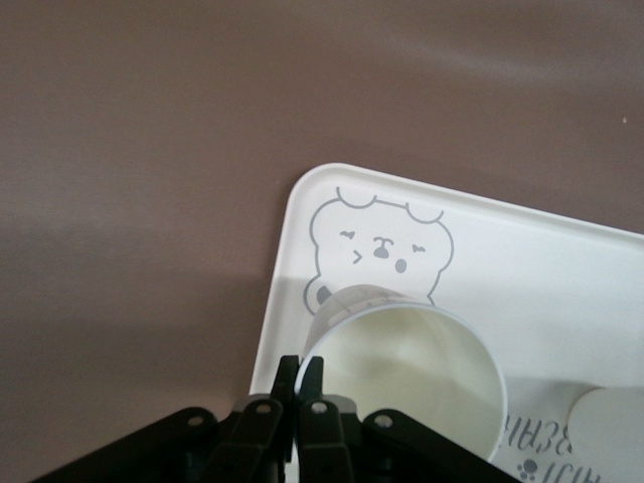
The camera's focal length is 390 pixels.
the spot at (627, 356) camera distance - 11.5 inches.
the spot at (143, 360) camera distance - 9.7 inches.
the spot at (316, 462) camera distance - 3.5 inches.
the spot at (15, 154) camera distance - 9.4 inches.
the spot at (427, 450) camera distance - 3.8 inches.
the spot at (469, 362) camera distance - 6.5 inches.
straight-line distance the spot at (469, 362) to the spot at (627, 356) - 8.4 inches.
